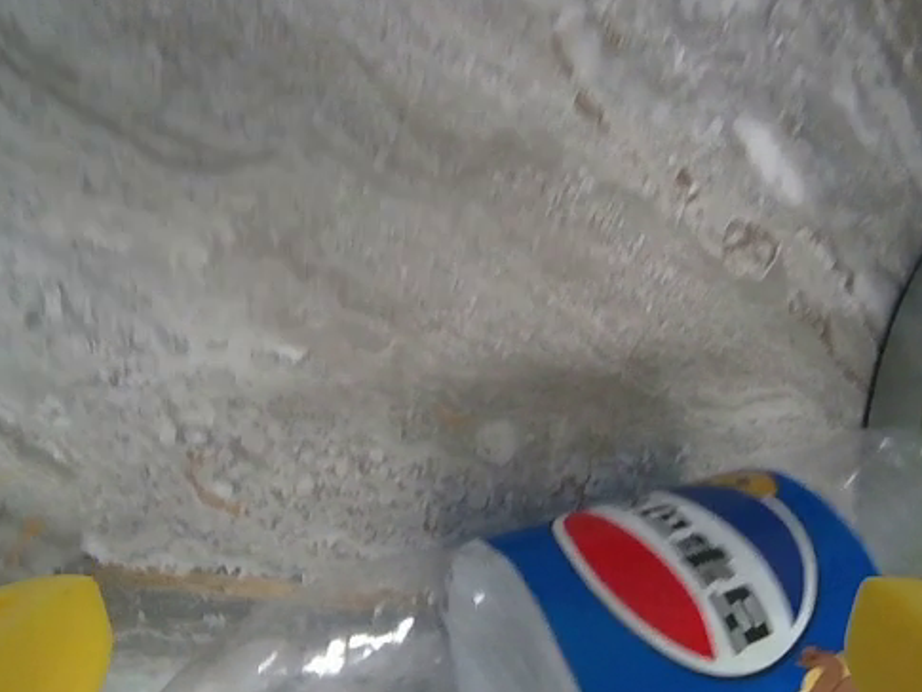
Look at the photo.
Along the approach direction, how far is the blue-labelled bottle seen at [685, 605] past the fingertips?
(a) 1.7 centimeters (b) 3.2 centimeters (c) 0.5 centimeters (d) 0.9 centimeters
b
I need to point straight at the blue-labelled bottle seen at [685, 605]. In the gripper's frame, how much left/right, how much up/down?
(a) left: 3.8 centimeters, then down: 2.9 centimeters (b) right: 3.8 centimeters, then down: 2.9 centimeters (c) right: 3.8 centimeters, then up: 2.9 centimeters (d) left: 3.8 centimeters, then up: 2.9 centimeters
b
